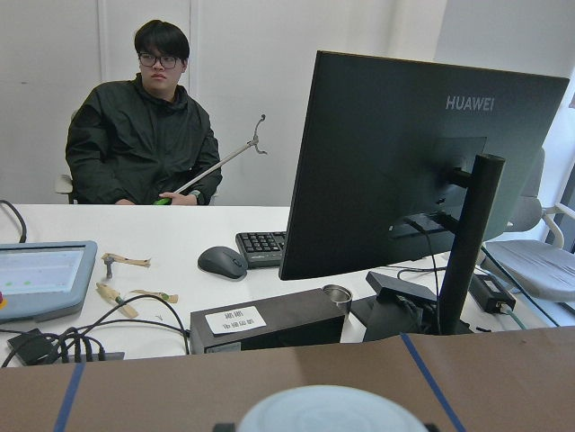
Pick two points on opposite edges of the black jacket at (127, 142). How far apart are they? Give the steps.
Actual size ≈ 55.0 cm
Endpoints: (66, 159), (208, 121)
Size in the image = sqrt((208 - 66)^2 + (159 - 121)^2) = 147 px
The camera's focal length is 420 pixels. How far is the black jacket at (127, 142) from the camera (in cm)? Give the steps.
Depth = focal length * actual size / size in the image = 420 * 55.0 / 147 = 157.1 cm
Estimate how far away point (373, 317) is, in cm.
70.7
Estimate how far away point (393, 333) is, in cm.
67.8
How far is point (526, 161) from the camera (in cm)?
75.9
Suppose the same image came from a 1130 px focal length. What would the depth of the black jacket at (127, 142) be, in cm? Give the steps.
Depth = focal length * actual size / size in the image = 1130 * 55.0 / 147 = 422.8 cm
